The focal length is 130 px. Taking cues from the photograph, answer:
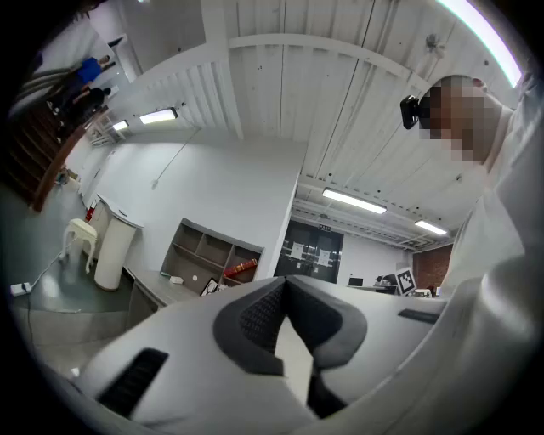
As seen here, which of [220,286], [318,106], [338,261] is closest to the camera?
[220,286]

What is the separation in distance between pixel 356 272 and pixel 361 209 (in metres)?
2.189

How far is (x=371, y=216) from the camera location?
9.279 feet

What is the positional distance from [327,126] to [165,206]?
223.1cm

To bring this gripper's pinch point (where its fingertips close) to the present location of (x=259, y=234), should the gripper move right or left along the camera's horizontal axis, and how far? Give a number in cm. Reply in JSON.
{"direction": "left", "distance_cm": 17.7}

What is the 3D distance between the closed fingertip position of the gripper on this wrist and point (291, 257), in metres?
3.847

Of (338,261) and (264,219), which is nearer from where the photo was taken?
(264,219)

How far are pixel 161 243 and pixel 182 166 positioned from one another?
1078mm

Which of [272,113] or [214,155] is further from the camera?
[214,155]

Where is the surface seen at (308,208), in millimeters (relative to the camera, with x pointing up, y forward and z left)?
(140, 3348, -813)

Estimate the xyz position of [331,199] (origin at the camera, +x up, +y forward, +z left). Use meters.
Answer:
(0.327, 2.737, -1.197)

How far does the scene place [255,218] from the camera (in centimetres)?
125.5

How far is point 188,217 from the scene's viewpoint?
1223 mm

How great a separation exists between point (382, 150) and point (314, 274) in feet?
11.459

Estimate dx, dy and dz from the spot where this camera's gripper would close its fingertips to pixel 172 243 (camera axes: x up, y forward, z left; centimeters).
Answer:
(-22.4, 87.8, 98.5)

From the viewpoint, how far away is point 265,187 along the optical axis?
1.400 metres

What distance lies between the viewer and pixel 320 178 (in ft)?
7.593

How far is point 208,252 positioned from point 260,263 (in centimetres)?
52.4

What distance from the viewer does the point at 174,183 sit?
54.75 inches

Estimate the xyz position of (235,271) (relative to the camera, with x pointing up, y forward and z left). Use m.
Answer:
(-0.436, 0.894, 0.314)

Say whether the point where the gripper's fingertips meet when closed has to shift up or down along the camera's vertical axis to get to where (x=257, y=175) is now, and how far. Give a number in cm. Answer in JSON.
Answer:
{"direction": "up", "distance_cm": 50.5}

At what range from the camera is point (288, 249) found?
380.3cm

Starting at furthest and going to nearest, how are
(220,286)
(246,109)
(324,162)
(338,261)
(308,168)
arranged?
(338,261) → (308,168) → (324,162) → (246,109) → (220,286)

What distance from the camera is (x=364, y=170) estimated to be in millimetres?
1781

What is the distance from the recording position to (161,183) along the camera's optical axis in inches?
54.55

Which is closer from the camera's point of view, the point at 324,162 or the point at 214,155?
the point at 214,155

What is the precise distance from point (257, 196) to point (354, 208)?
2497 millimetres
